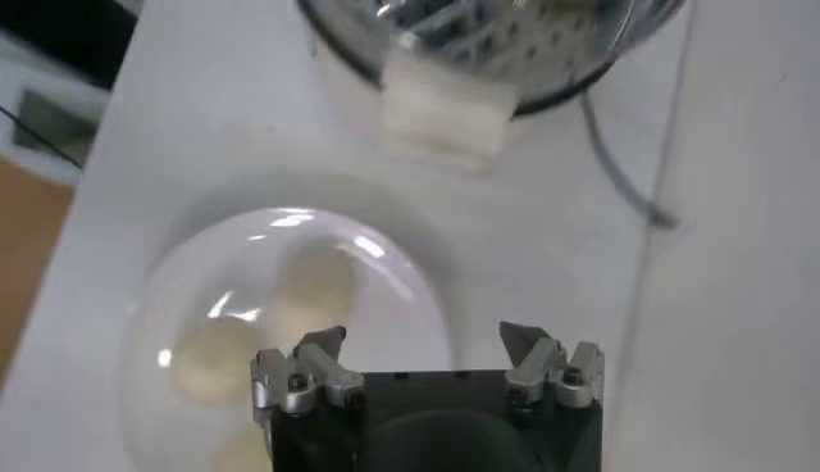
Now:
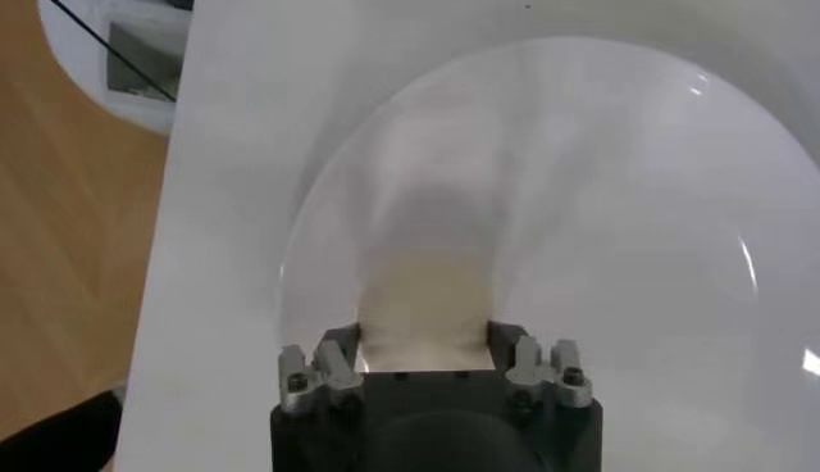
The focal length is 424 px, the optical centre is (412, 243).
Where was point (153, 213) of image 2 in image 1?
[39, 255]
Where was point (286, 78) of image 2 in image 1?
[144, 207]
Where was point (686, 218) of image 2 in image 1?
[375, 311]
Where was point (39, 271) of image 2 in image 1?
out of view
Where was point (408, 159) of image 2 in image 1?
[211, 266]
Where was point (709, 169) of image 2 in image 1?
[386, 284]
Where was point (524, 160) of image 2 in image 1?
[284, 271]
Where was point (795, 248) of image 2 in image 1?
[428, 331]
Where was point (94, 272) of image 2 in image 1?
out of view
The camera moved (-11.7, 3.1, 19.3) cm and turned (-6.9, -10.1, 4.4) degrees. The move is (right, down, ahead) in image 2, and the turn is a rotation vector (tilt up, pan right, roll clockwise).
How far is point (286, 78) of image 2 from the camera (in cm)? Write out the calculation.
Match in image 1: (144, 207)
Lens distortion: small
Corrected for the turn = (144, 207) rotated by (6.9, 10.1, -4.4) degrees = (233, 177)
Disparity in y = 177 - 78 = 99 px
Pixels from centre = 177 - 243 = -66 px
Depth = (focal length * move down - pixels from centre * move ahead) / disparity = (424 * 3.1 - (-66) * 19.3) / 99 = (1314.4 - (-1273.8)) / 99 = 2588.2 / 99 = 26.1 cm
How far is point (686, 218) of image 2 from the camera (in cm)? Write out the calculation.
Match in image 1: (375, 311)
Lens distortion: small
Corrected for the turn = (375, 311) rotated by (6.9, 10.1, -4.4) degrees = (453, 259)
Disparity in x = 453 - 686 = -233 px
Pixels from centre = 453 - 412 = 41 px
Depth = (focal length * move right - pixels from centre * move ahead) / disparity = (424 * (-11.7) - 41 * 19.3) / (-233) = (-4960.8 - 791.3) / (-233) = -5752.1 / (-233) = 24.7 cm
